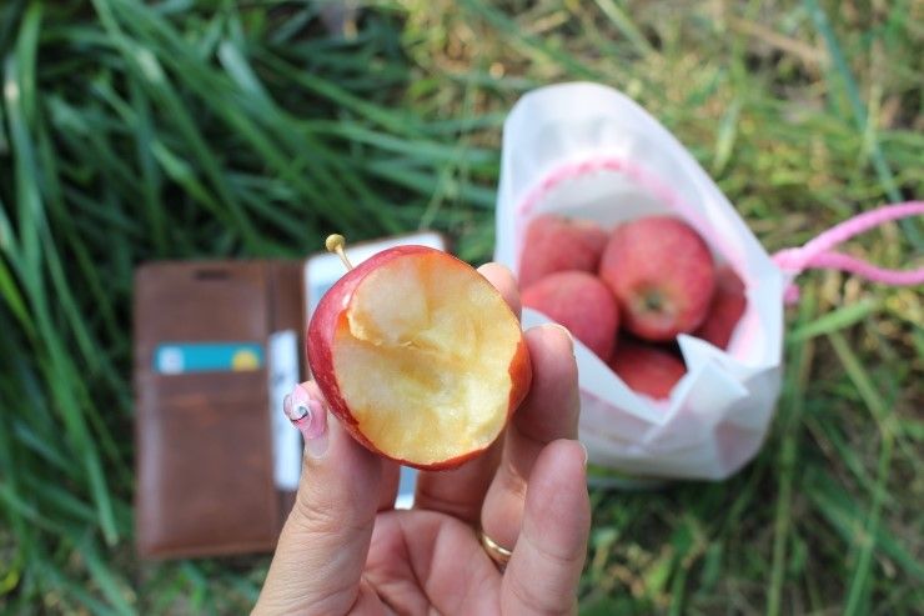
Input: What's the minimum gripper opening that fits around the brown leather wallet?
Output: 0.070 m
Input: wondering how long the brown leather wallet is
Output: 0.144 m
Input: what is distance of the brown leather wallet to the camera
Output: 0.664 m
